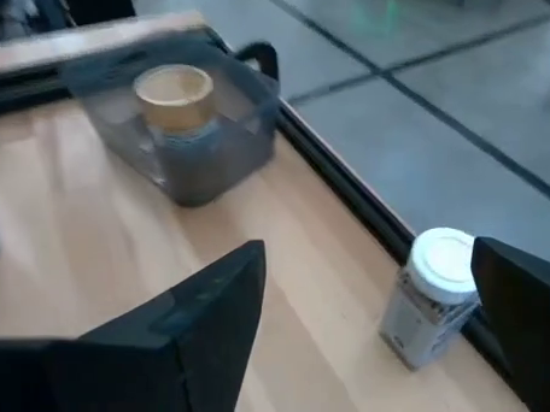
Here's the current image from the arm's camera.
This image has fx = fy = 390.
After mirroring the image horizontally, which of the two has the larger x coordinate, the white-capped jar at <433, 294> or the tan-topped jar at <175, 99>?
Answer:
the tan-topped jar
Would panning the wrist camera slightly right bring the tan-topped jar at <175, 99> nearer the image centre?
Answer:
no
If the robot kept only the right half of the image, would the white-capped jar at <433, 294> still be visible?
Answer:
yes
